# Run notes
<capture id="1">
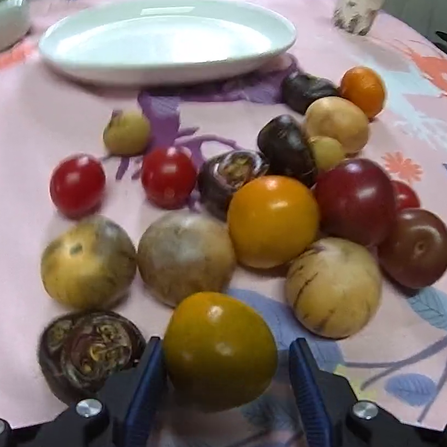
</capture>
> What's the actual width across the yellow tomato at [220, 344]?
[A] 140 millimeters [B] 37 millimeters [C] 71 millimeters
[B] 37 millimeters
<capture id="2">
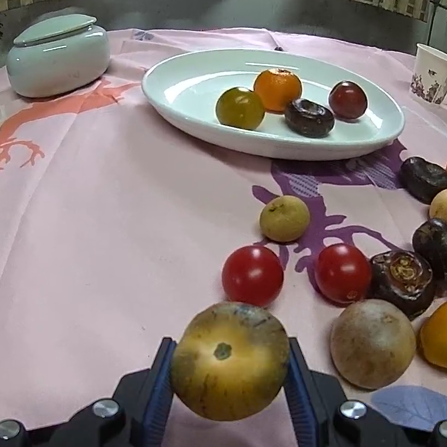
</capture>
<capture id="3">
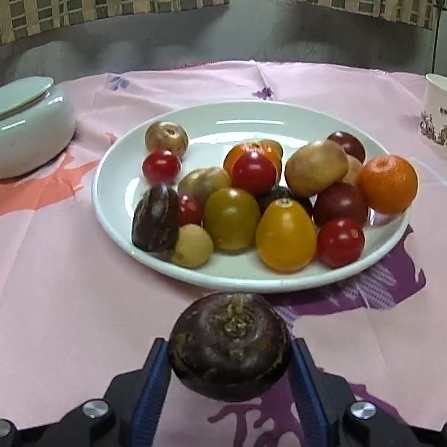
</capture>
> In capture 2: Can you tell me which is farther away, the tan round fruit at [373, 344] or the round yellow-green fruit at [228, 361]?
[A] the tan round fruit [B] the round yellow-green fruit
[A] the tan round fruit
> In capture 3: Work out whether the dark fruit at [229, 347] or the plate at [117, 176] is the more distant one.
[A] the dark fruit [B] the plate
[B] the plate
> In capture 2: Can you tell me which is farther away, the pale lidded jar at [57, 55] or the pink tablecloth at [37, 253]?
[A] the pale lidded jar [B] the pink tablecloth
[A] the pale lidded jar
